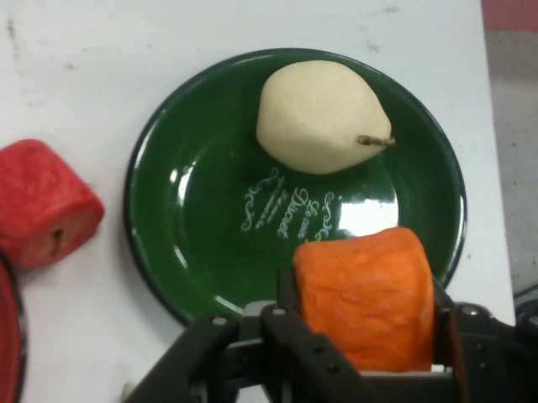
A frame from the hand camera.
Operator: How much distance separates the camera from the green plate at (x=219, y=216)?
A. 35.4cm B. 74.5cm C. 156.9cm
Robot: A.
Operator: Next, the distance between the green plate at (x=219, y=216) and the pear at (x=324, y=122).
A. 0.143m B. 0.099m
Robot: B.
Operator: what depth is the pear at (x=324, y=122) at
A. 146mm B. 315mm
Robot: B.
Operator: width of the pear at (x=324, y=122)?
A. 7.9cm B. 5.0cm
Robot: A.
